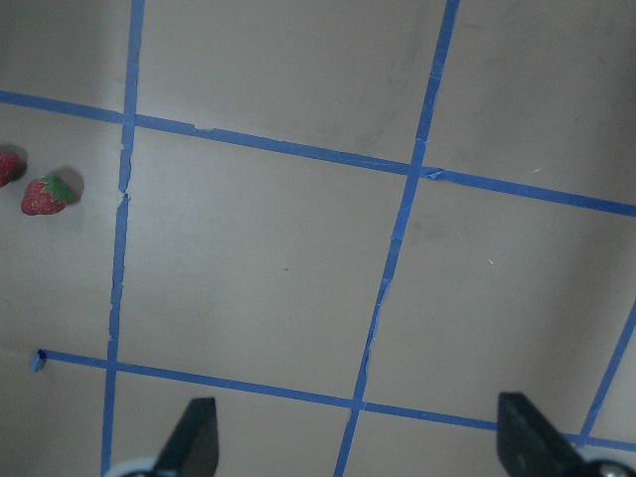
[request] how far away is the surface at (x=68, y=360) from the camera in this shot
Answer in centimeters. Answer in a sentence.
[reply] I'd say 44.6 cm.
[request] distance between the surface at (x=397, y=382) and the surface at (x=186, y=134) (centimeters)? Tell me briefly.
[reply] Straight line: 30.2 cm.
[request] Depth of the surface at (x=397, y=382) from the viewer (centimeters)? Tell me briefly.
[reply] About 45.1 cm.
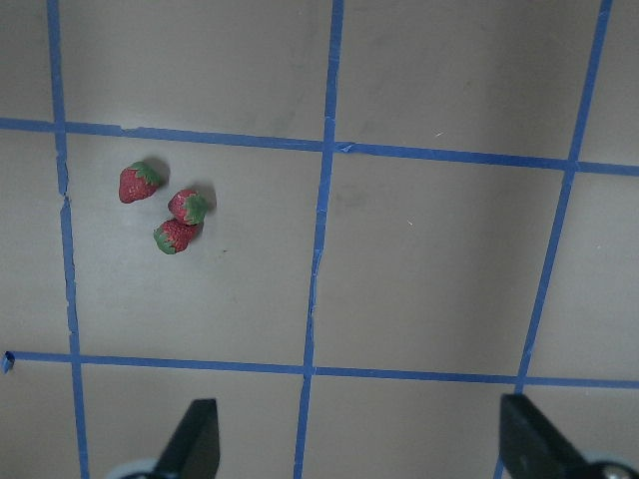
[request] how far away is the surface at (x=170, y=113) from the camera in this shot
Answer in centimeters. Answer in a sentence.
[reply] I'd say 41.7 cm.
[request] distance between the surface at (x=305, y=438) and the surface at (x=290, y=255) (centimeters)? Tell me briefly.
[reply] Straight line: 21.6 cm.
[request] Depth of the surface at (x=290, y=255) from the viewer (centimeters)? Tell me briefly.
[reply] About 45.9 cm.
